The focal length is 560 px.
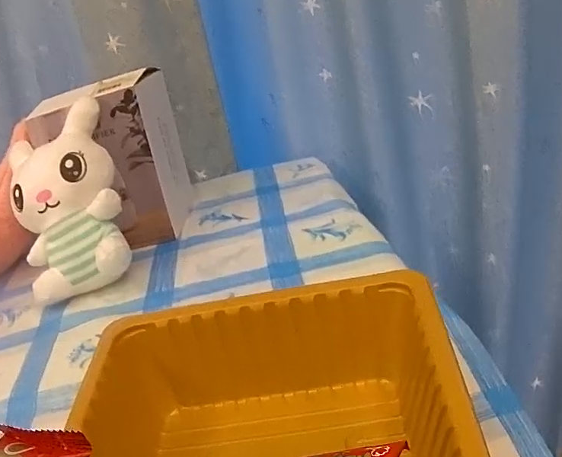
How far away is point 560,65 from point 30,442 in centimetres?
77.1

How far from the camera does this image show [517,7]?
2.094ft

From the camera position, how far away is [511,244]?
0.785 m

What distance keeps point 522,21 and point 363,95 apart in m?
0.236

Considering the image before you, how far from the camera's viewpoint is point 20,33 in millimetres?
814

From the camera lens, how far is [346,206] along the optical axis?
62.9 centimetres

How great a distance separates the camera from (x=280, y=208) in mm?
661

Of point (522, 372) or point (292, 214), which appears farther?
point (522, 372)

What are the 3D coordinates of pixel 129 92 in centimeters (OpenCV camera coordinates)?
(-15.9, -14.6, 57.7)

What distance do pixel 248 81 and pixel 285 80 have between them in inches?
2.10

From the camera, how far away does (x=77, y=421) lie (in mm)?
295

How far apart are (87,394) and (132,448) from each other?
1.78 inches

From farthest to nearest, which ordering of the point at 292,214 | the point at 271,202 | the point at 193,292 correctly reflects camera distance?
the point at 271,202 > the point at 292,214 > the point at 193,292

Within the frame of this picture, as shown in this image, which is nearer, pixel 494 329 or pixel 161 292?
pixel 161 292

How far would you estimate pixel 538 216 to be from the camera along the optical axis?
0.789m

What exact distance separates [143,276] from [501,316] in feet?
1.835

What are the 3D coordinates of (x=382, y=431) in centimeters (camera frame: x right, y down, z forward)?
(6.1, 12.2, 32.6)

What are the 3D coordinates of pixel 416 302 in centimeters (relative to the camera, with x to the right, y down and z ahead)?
(8.0, 4.3, 33.1)

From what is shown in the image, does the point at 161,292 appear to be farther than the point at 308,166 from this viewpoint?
No

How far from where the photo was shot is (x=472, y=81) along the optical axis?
71.9 cm

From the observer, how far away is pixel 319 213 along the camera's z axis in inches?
24.54

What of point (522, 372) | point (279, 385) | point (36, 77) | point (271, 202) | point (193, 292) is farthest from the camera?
point (522, 372)

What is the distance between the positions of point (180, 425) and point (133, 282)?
0.756 ft
